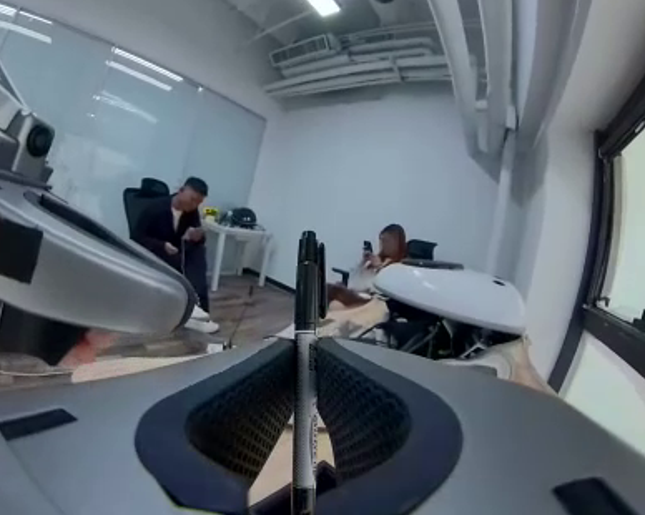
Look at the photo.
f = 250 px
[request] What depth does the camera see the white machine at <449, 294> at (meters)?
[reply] 0.6 m
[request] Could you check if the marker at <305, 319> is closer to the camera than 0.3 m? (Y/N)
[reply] Y
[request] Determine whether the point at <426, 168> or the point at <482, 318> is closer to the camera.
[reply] The point at <482, 318>
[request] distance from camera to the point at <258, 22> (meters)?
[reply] 2.2 m
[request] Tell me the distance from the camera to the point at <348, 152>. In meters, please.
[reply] 2.7 m
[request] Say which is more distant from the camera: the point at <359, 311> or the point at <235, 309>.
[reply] The point at <235, 309>
